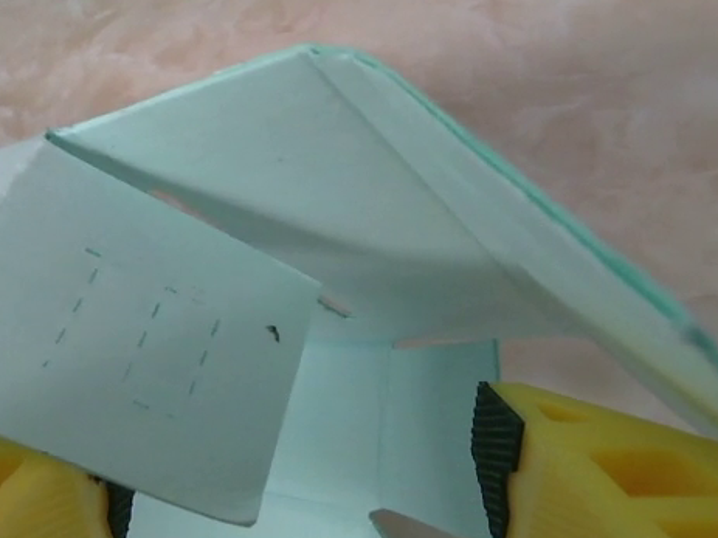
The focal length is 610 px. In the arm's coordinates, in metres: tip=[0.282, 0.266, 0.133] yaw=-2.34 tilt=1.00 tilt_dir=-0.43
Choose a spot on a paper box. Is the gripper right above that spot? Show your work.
Paper box: pixel (103, 292)
Going straight down, the gripper lands at: (484, 449)
Error right in the picture ≈ -0.014 m
Error up in the picture ≈ 0.013 m
Picture right, in the arm's axes = (cos(yaw), sin(yaw)) = (cos(-2.34), sin(-2.34)) = (-0.696, -0.718)
Picture up, in the arm's axes = (-sin(yaw), cos(yaw)) = (0.718, -0.696)
Move = error right × picture right + error up × picture up = -0.014 × (-0.696, -0.718) + 0.013 × (0.718, -0.696) = (0.019, 0.001) m
New position = tip + move = (0.282, 0.266) + (0.019, 0.001) = (0.301, 0.267) m
Length of the move = √(0.019² + 0.001²) = 0.019 m
Lined up (within 0.02 m)? 0.019 < 0.02, so yes
